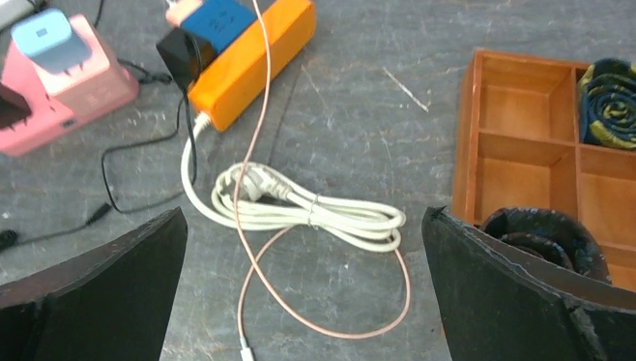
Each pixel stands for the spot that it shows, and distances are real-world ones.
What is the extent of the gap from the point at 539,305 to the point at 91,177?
43.2 centimetres

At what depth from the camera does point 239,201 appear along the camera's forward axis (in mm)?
370

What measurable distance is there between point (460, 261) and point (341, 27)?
409 mm

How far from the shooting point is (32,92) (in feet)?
1.346

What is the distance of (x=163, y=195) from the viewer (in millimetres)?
404

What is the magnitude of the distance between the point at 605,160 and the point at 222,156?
1.139 ft

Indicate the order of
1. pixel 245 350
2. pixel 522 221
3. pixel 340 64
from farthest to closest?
pixel 340 64, pixel 245 350, pixel 522 221

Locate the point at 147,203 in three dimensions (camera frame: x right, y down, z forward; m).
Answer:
(-0.166, 0.022, 0.401)

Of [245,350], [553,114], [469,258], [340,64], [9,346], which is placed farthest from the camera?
[340,64]

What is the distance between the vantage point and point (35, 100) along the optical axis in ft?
1.341

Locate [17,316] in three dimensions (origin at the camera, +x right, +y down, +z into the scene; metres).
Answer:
(-0.046, 0.021, 0.063)

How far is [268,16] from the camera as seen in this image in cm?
40.7

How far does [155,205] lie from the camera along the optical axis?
39.7cm

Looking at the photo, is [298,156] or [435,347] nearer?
[435,347]

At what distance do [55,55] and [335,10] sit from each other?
29.6 cm

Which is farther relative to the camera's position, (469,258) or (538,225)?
(538,225)

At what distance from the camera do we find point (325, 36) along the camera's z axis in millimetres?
469

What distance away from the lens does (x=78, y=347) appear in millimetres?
80

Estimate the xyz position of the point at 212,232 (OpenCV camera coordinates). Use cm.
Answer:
(-9.9, 4.8, 38.9)

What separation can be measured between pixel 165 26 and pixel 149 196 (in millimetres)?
213

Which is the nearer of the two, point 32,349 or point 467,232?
point 32,349

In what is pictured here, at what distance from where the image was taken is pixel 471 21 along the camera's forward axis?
0.471 meters
